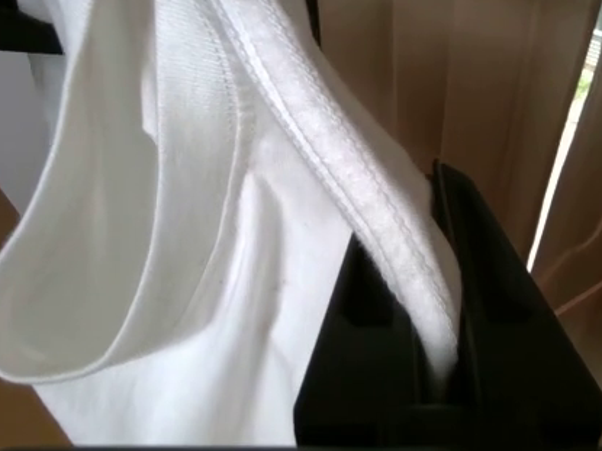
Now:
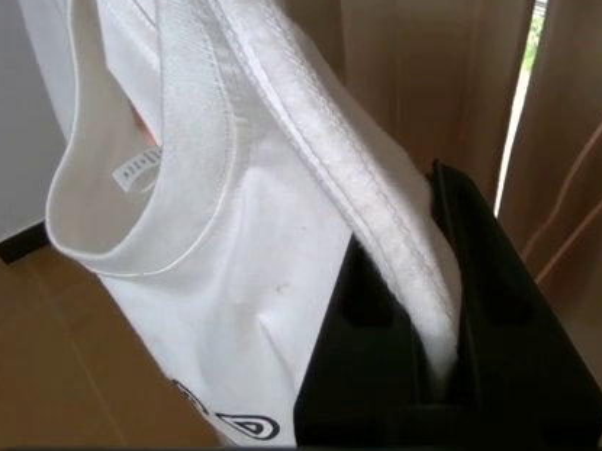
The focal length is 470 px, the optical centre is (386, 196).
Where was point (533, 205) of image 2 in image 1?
[575, 238]
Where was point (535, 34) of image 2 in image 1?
[590, 69]
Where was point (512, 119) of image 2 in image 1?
[560, 152]
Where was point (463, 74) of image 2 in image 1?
[511, 104]
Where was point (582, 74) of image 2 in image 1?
out of view
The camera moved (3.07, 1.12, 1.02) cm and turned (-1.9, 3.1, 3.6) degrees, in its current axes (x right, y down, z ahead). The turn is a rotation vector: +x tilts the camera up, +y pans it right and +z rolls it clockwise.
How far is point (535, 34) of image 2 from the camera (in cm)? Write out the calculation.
Same point in image 1: (590, 69)
Lens distortion: small
With the camera's turn undone = (590, 69) rotated by (1.9, -3.1, -3.6) degrees = (554, 43)
Disparity in x = 554 - 535 = 19 px
Pixels from centre = 554 - 386 = 168 px
Depth = (focal length * move right - pixels from centre * move ahead) / disparity = (470 * 3.07 - 168 * 1.02) / 19 = (1442.9 - 171.36) / 19 = 1271.54 / 19 = 66.9 cm
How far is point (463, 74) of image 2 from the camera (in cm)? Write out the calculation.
Same point in image 1: (511, 104)
Lens distortion: small
With the camera's turn undone = (511, 104) rotated by (1.9, -3.1, -3.6) degrees = (479, 82)
Disparity in x = 479 - 463 = 16 px
Pixels from centre = 479 - 386 = 93 px
Depth = (focal length * move right - pixels from centre * move ahead) / disparity = (470 * 3.07 - 93 * 1.02) / 16 = (1442.9 - 94.86) / 16 = 1348.04 / 16 = 84.3 cm
